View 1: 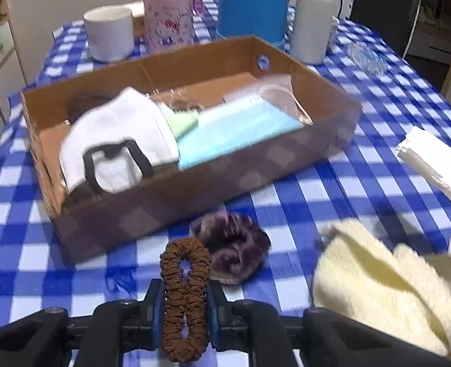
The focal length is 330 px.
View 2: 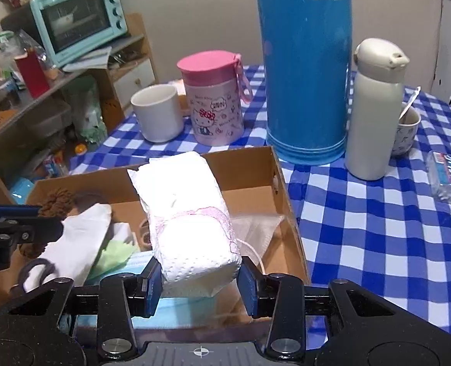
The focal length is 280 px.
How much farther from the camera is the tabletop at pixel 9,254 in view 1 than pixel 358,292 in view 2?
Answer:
17.5 centimeters.
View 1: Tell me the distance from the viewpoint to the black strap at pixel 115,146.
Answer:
29.5 centimeters.
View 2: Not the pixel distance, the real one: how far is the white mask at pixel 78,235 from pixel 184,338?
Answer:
17.8 centimeters.
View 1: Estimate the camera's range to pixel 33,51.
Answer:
113.5 centimeters.
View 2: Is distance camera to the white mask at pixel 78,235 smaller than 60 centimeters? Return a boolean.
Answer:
True
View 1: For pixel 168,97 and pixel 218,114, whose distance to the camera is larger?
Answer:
Pixel 168,97.
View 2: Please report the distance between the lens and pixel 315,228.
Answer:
32.8 centimeters.
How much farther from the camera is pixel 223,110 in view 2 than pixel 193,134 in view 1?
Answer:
9.9 centimeters.
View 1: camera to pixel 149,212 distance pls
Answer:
26.5 centimeters.
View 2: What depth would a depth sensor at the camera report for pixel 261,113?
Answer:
53.4 centimeters.
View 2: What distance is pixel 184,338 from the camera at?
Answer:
20.3 centimeters.
